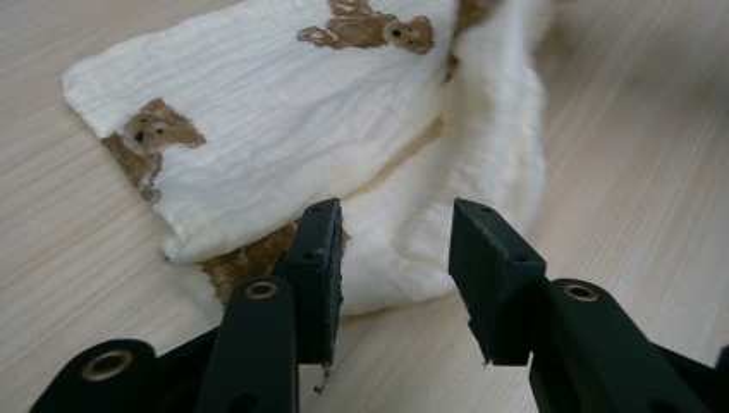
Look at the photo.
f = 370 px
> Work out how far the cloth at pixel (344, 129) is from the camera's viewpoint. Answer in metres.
approx. 0.185 metres
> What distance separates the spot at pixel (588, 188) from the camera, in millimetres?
approx. 178 millimetres
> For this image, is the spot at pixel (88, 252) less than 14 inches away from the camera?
yes
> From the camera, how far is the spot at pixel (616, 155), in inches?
approx. 7.4 inches
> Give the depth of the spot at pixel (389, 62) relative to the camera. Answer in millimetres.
approx. 213 millimetres
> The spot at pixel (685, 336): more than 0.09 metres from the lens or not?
yes
